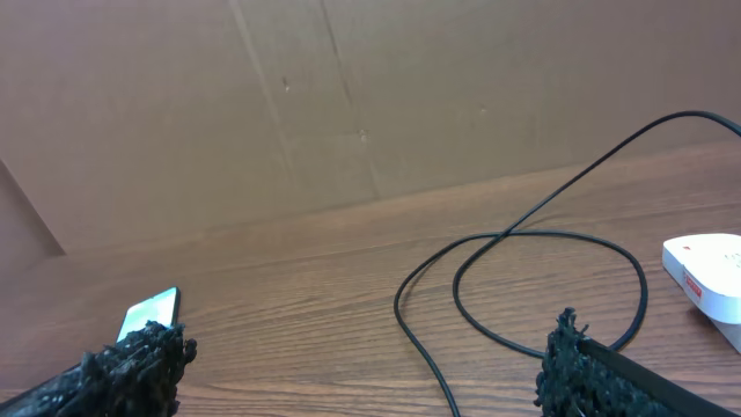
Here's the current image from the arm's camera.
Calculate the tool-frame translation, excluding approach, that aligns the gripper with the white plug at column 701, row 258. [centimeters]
right: 25.8 centimeters; down: 8.5 centimeters
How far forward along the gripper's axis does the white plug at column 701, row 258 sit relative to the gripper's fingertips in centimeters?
approx. 17.6 centimeters
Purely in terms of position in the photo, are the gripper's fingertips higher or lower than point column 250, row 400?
higher
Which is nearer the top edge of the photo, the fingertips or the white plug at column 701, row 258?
the white plug at column 701, row 258
